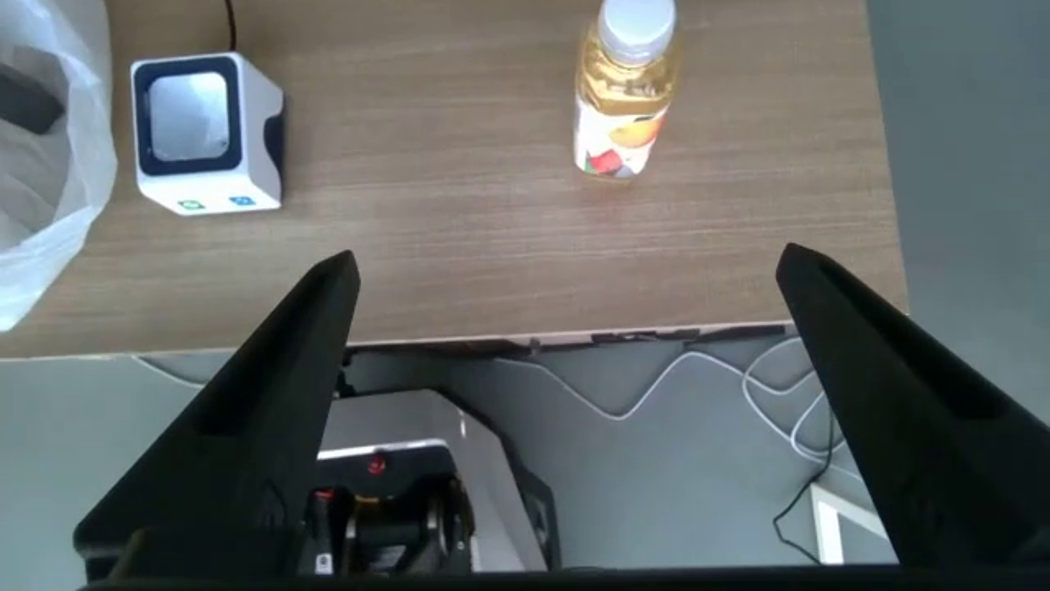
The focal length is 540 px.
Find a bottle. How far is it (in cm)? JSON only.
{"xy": [629, 51], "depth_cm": 27.3}
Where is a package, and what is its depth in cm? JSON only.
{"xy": [56, 156], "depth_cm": 46.1}
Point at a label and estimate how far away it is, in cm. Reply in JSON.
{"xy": [614, 137], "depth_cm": 34.4}
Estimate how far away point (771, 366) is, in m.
1.120
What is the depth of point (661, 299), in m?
0.405
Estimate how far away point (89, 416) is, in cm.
112.1
